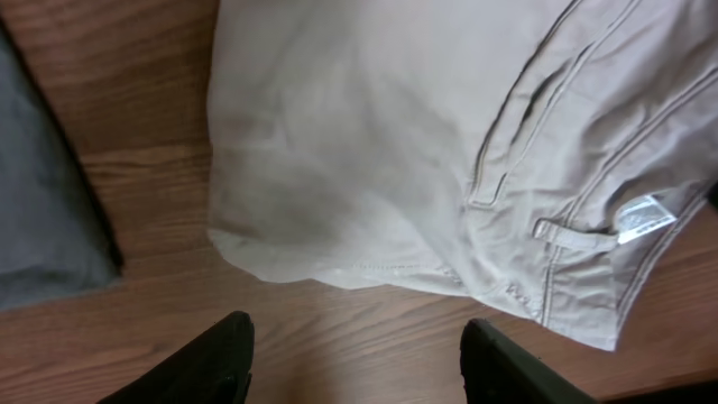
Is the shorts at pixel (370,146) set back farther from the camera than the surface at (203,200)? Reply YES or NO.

NO

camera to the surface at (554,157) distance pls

203 mm

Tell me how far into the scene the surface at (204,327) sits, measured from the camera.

294 mm

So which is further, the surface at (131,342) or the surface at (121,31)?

the surface at (131,342)

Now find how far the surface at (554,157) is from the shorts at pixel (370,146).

106 mm

